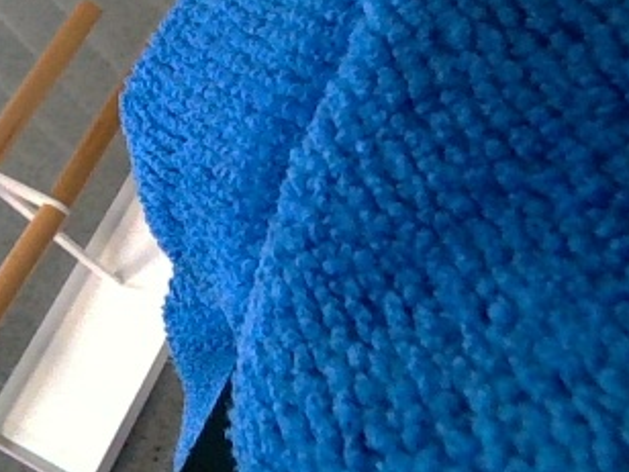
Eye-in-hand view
distance from the surface at (417,242) to the surface at (282,184) is roughly 1.7 centimeters
The camera sees the surface at (70,438) at a depth of 45.6 centimeters.
Looking through the camera, the surface at (282,195) is about 7.0 centimeters away.
The depth at the surface at (207,260) is 8.8 centimeters.
From where the picture was taken, the surface at (417,242) is about 6.3 centimeters away.
The photo places the surface at (274,133) at a depth of 7.6 centimeters.
The distance of the surface at (207,260) from the surface at (274,133) is about 1.9 centimeters.
